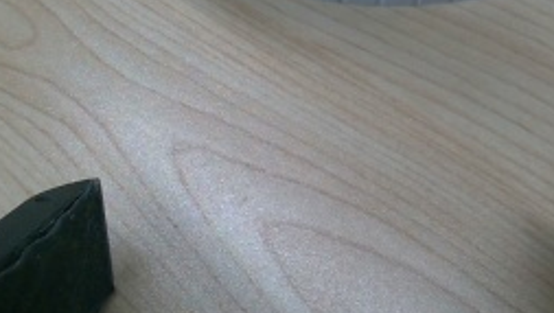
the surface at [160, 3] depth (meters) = 0.133
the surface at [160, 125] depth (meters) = 0.113
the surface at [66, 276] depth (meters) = 0.071
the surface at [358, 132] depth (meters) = 0.110
